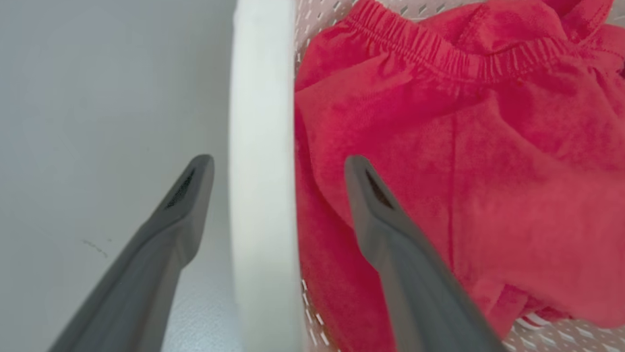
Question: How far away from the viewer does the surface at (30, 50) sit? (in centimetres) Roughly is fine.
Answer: 17 cm, roughly.

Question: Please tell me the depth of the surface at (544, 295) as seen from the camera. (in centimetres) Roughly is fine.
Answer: 12 cm or so.

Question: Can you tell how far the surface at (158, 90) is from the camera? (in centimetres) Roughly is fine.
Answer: The camera is 20 cm from the surface at (158, 90).

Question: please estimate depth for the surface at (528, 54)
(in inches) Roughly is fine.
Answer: It's about 6 in away.

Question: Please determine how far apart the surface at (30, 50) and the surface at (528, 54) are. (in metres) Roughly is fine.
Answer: Just about 0.27 m.

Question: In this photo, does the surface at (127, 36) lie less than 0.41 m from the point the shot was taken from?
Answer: Yep.

